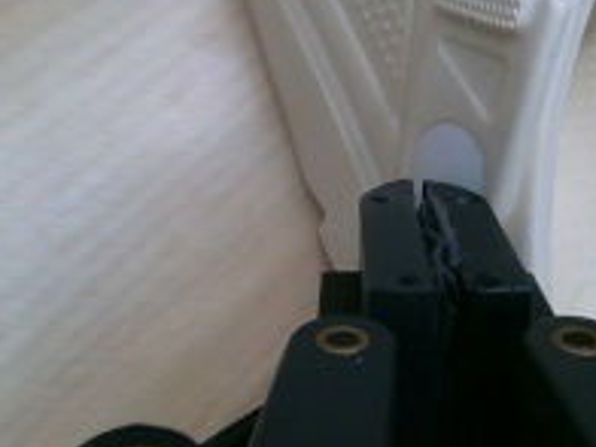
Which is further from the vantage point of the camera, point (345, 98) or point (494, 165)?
point (345, 98)

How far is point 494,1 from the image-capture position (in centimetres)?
9.4

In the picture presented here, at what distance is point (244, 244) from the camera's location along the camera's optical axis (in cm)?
14.6

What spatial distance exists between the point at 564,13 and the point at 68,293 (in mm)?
104

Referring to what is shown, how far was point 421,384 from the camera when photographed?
80 mm

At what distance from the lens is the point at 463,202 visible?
99mm

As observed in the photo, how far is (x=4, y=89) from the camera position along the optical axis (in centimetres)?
14.1

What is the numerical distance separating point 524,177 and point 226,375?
0.075 meters

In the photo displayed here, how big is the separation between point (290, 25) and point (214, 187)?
1.51 inches

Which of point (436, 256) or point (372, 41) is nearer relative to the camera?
point (436, 256)

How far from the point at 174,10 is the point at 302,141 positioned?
42 millimetres

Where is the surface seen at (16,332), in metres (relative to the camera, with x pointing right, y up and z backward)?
(-0.054, -0.021, -0.131)

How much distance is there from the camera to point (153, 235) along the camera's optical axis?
141 millimetres

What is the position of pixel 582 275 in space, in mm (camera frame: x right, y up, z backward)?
(74, -14, -166)

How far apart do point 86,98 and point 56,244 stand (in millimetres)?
32

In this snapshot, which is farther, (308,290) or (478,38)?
(308,290)

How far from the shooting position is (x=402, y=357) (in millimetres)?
80

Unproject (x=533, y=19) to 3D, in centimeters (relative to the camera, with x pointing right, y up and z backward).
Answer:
(3.4, 2.9, -9.1)

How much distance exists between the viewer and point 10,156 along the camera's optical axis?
13.8 centimetres

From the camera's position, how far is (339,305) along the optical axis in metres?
0.092

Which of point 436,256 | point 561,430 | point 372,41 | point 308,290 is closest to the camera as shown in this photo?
point 561,430

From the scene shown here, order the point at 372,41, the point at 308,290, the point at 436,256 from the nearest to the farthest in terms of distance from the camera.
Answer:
the point at 436,256 → the point at 372,41 → the point at 308,290

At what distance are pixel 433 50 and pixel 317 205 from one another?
0.054 meters
